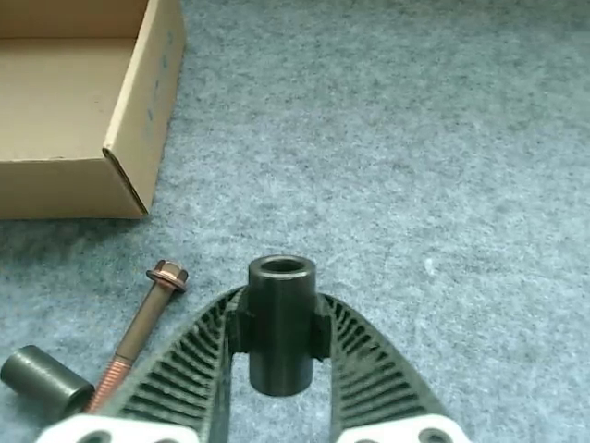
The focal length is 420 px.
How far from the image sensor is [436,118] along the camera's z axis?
26.1 cm

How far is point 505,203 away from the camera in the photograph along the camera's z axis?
0.754 ft

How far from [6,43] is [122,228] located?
18.6 centimetres

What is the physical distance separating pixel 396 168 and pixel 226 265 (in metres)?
0.112

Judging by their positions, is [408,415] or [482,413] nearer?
[408,415]

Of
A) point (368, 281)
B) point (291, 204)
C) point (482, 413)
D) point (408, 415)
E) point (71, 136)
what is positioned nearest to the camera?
point (408, 415)

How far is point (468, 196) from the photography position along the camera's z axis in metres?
0.232

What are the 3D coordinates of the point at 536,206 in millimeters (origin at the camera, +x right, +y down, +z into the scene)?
(134, -8, 229)

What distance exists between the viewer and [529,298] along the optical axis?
20.2 centimetres

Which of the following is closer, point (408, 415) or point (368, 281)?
point (408, 415)

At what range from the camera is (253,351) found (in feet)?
0.371

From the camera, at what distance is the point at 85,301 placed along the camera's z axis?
0.668 feet

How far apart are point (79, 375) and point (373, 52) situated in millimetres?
261

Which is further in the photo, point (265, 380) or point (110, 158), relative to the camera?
point (110, 158)

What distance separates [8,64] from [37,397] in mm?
229

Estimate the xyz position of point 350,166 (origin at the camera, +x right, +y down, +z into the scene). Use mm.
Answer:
(33, -32, 243)

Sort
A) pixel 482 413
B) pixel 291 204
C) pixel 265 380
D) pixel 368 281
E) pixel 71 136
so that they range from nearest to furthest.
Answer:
pixel 265 380 < pixel 482 413 < pixel 368 281 < pixel 291 204 < pixel 71 136

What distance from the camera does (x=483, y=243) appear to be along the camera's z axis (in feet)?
0.713

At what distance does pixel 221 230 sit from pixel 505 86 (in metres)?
0.209

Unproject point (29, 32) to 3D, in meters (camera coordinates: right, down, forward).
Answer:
(-0.190, -0.135, 0.302)

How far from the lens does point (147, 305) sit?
191 millimetres

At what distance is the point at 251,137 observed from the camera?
25.5cm

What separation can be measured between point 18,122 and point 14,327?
0.434 feet
